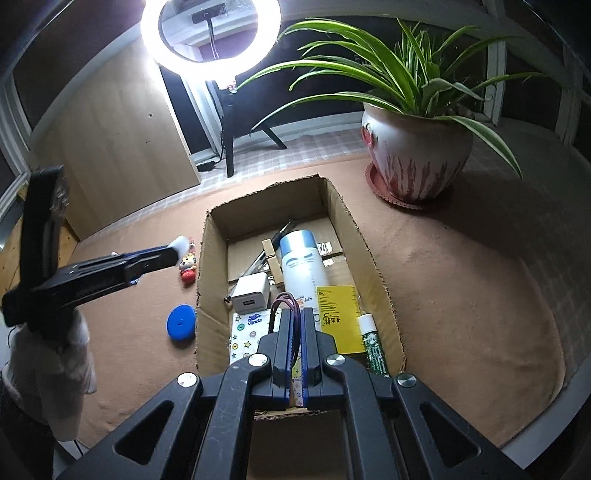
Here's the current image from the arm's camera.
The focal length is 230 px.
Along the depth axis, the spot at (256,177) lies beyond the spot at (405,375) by 37.1 centimeters.
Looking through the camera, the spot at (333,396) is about 6.7 centimeters away.
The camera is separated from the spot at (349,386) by 6.5 centimeters.
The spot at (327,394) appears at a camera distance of 6.7 centimeters.
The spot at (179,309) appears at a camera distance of 27.0 centimeters.
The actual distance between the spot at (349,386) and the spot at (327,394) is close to 0.8 centimeters.
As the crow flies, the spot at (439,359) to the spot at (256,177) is 43.0 centimeters.
